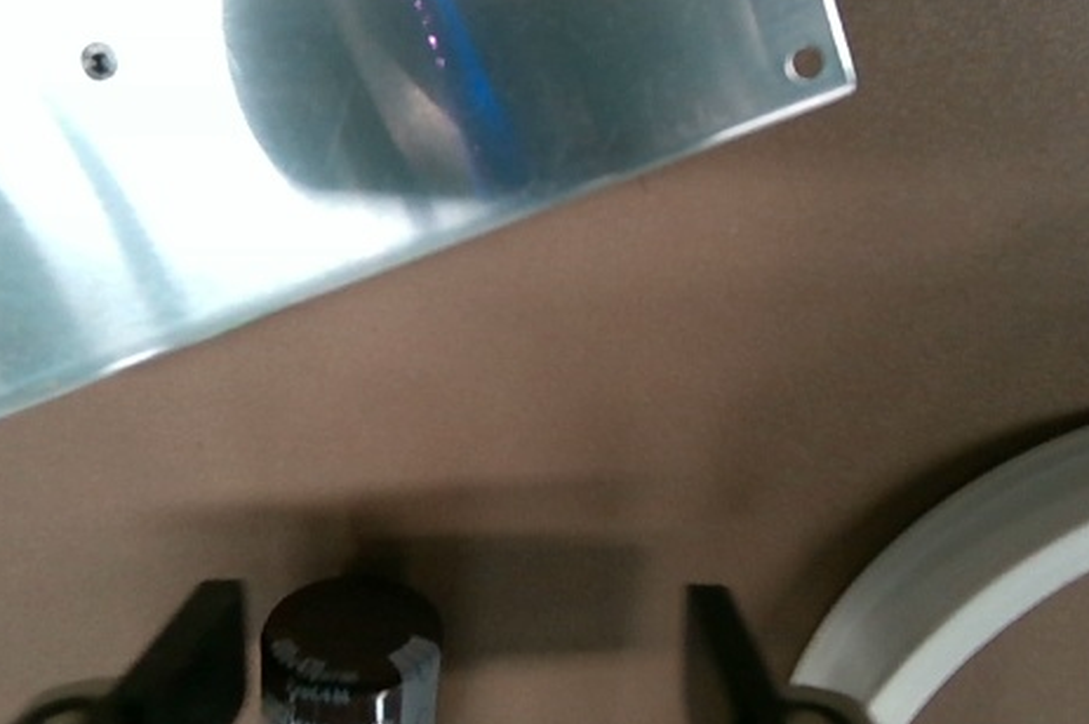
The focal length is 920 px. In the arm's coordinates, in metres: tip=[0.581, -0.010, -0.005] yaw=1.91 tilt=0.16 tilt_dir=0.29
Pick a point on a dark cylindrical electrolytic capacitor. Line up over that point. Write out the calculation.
Dark cylindrical electrolytic capacitor: at (353, 640)
Spot straight below the gripper: (464, 636)
Gap right in the image ≈ -0.016 m
Gap up in the image ≈ 0.012 m
Image right, in the arm's axes = (cos(yaw), sin(yaw)) = (cos(1.91), sin(1.91)) = (-0.333, 0.943)
Image up, in the arm's axes = (-sin(yaw), cos(yaw)) = (-0.943, -0.333)
Move = gap right × image right + gap up × image up = -0.016 × (-0.333, 0.943) + 0.012 × (-0.943, -0.333) = (-0.006, -0.019) m
Target = tip + move = (0.581, -0.010) + (-0.006, -0.019) = (0.575, -0.029) m
Distance to move = √((-0.006)² + (-0.019)²) = 0.01992 m
Lined up before the move (within 0.02 m)? 0.01992 < 0.02, so yes
